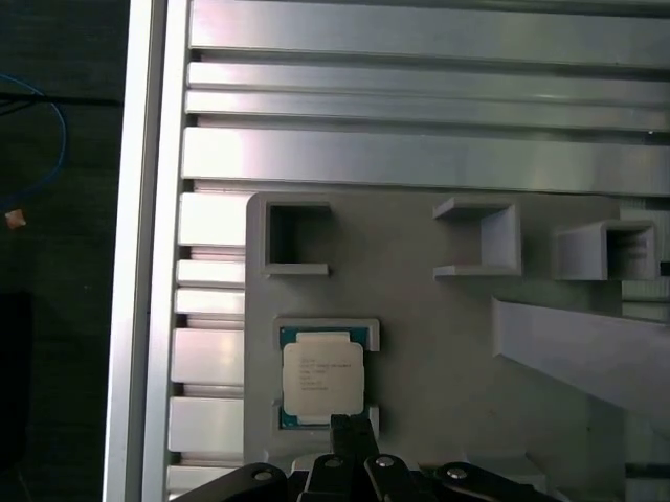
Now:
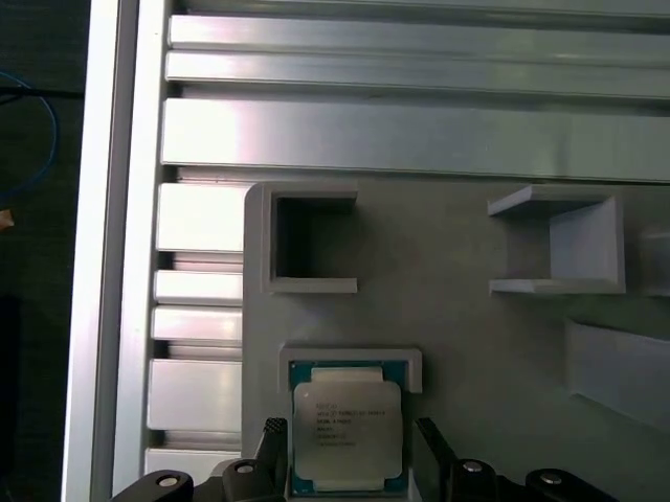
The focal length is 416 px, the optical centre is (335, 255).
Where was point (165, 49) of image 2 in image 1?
[185, 89]
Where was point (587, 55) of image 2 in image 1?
[512, 93]
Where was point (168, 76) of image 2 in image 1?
[187, 110]
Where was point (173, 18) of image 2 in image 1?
[191, 64]
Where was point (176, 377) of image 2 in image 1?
[193, 342]
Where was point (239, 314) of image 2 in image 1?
[242, 293]
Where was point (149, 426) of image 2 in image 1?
[172, 380]
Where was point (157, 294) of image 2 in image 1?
[179, 278]
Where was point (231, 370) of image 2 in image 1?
[236, 337]
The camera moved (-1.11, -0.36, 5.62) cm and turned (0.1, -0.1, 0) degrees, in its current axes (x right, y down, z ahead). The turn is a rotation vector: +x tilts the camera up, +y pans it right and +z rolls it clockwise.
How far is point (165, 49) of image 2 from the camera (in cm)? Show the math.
Match in image 1: (185, 89)
Lens distortion: small
With the camera's turn undone = (185, 89) rotated by (-0.1, 0.1, 0) degrees = (186, 90)
Disparity in y = 90 - 49 = 41 px
Pixels from centre = 90 - 255 = -165 px
Depth = (focal length × move down - pixels from centre × move ahead) / disparity = (416 × (-0.36) - (-165) × 5.62) / 41 = (-149.76 - (-927.3)) / 41 = 777.54 / 41 = 19.0 cm
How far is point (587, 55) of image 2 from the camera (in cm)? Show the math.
Match in image 1: (512, 93)
Lens distortion: small
With the camera's turn undone = (512, 93) rotated by (-0.1, 0.1, 0) degrees = (513, 94)
Disparity in x = 513 - 587 = -74 px
Pixels from centre = 513 - 335 = 178 px
Depth = (focal length × move right - pixels from centre × move ahead) / disparity = (416 × (-1.11) - 178 × 5.62) / (-74) = (-461.76 - 1000.36) / (-74) = -1462.12 / (-74) = 19.8 cm
